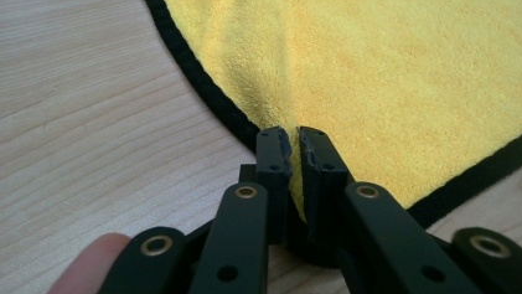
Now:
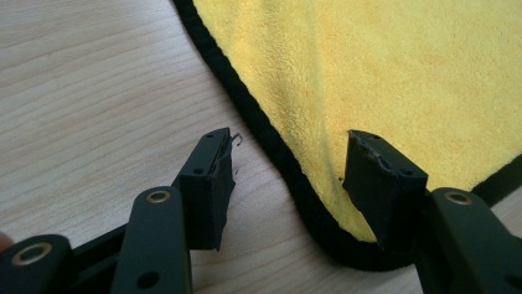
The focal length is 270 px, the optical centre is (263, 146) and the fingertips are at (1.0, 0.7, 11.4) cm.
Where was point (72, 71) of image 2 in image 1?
[67, 145]
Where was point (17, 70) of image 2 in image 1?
[10, 146]
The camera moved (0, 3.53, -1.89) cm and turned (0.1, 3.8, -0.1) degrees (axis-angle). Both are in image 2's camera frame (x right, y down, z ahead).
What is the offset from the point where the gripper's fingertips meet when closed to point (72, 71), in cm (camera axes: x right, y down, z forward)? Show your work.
In image 1: (67, 145)
Lens distortion: small
Without the rotation = (67, 145) rotated by (-0.1, -3.8, 0.1) degrees = (38, 145)
Shift in y = 145 - 71 = 74 px
Pixels from centre = 145 - 146 = -1 px
Depth = (focal length * move down - pixels from centre * move ahead) / shift = (270 * 3.53 - (-1) * (-1.89)) / 74 = (953.1 - 1.89) / 74 = 951.21 / 74 = 12.9 cm
Right of the camera = (x - centre x) * depth / focal length = (72 - 263) * 12.9 / 270 = -9.1 cm
Down from the camera = (y - centre y) * depth / focal length = (71 - 146) * 12.9 / 270 = -3.6 cm
From the fingertips = (right, down, depth) - fingertips = (-9.1, -3.6, 12.9) - (1.0, 0.7, 11.4) = (-10.1, -4.3, 1.5) cm
Between the fingers? no
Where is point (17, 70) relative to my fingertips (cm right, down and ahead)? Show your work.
In image 1: (10, 146)
Lens distortion: small
Without the rotation = (10, 146) rotated by (-0.1, -3.8, 0.1) degrees = (-26, 146)
Shift in y = 146 - 70 = 76 px
Pixels from centre = 146 - 146 = 0 px
Depth = (focal length * move down - pixels from centre * move ahead) / shift = (270 * 3.53 - 0 * (-1.89)) / 76 = (953.1 - 0) / 76 = 953.1 / 76 = 12.5 cm
Right of the camera = (x - centre x) * depth / focal length = (17 - 263) * 12.5 / 270 = -11.4 cm
Down from the camera = (y - centre y) * depth / focal length = (70 - 146) * 12.5 / 270 = -3.5 cm
From the fingertips = (right, down, depth) - fingertips = (-11.4, -3.5, 12.5) - (1.0, 0.7, 11.4) = (-12.4, -4.2, 1.1) cm
Between the fingers? no
